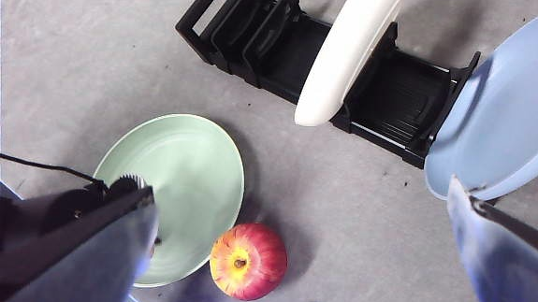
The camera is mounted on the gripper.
The physical width of the apple comes out to 72 mm.
